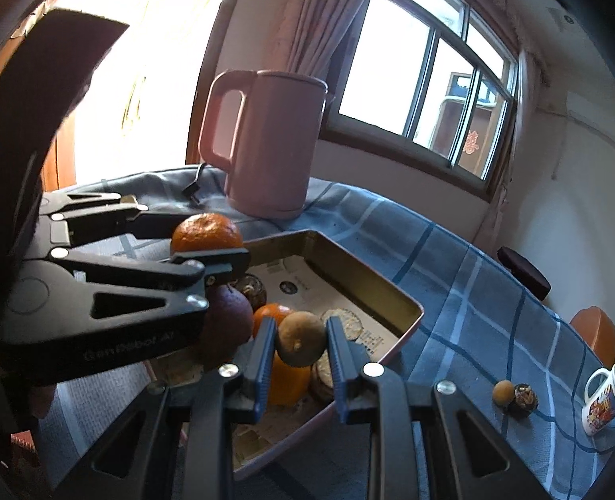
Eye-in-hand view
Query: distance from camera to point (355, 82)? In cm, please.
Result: 105.2 cm
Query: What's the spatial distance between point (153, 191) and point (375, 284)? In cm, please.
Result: 35.8 cm
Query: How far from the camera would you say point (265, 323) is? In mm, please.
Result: 109 mm
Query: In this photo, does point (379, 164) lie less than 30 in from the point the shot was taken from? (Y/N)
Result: N
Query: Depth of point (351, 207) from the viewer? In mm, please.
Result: 420 mm
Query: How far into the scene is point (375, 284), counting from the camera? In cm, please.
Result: 22.6 cm
